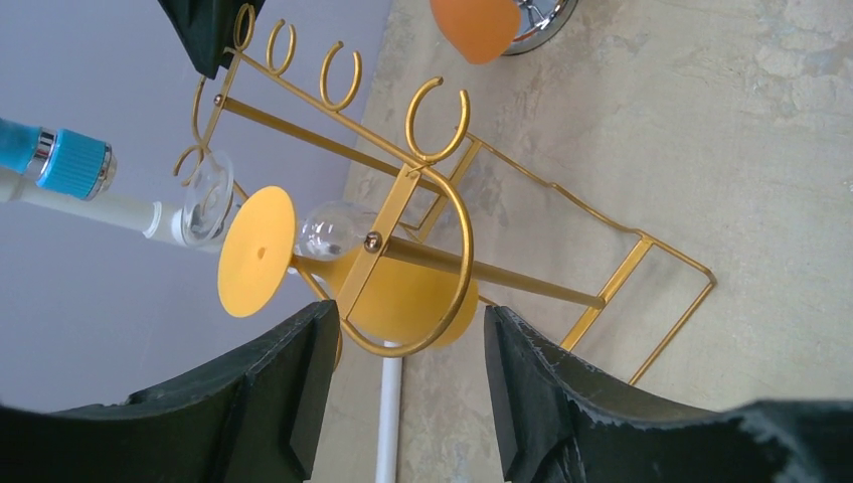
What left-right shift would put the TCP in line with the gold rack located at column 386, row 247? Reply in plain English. Should be 0.012 m to the left.
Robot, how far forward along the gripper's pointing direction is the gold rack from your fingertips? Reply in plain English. Around 0.046 m forward.
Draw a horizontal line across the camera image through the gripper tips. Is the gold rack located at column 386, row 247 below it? No.
